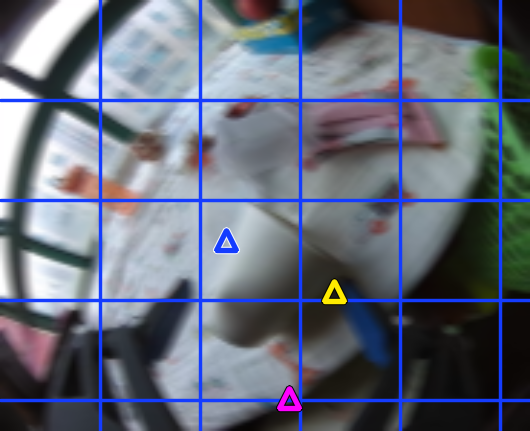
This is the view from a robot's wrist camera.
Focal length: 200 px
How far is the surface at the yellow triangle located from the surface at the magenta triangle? Straight-line distance, the surface at the yellow triangle to the surface at the magenta triangle: 0.099 meters.
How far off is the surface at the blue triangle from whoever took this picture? The camera is separated from the surface at the blue triangle by 0.211 meters.
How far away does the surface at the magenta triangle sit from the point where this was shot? The depth of the surface at the magenta triangle is 0.120 meters.
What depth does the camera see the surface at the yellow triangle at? The distance from the camera to the surface at the yellow triangle is 0.132 meters.
